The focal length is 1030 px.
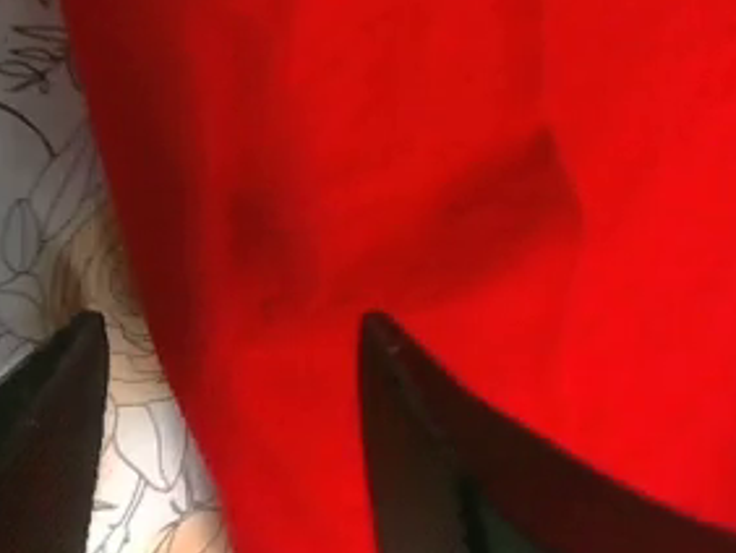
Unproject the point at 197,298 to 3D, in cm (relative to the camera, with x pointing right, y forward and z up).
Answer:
(-2.6, 15.5, -0.3)

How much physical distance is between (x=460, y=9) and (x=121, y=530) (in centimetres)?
10.2

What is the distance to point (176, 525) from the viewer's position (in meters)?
0.179

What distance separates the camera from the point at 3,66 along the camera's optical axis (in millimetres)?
123

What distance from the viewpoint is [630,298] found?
0.224 meters

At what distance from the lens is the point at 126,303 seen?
15.1 cm

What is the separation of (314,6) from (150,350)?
0.191 feet

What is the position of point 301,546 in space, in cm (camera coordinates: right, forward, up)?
(-1.3, 19.8, -5.1)

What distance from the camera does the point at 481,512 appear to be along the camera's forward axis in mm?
80

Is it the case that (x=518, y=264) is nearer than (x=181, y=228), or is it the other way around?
(x=181, y=228)

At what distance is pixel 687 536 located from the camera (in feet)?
0.257

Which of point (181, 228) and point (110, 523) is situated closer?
point (181, 228)

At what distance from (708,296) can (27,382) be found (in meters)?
0.173

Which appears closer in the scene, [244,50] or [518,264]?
[244,50]

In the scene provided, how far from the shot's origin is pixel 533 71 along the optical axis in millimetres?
176

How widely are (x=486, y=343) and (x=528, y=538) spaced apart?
5.13 inches

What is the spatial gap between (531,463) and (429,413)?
14 mm

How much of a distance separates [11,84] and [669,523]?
0.299 ft

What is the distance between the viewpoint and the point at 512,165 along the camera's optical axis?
184 millimetres

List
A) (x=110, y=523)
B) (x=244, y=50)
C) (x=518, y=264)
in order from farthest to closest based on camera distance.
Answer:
(x=518, y=264), (x=110, y=523), (x=244, y=50)

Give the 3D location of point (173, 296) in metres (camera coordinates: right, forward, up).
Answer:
(-0.029, 0.152, -0.003)

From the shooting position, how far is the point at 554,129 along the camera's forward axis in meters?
0.186

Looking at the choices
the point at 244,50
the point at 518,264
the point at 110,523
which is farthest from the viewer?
the point at 518,264
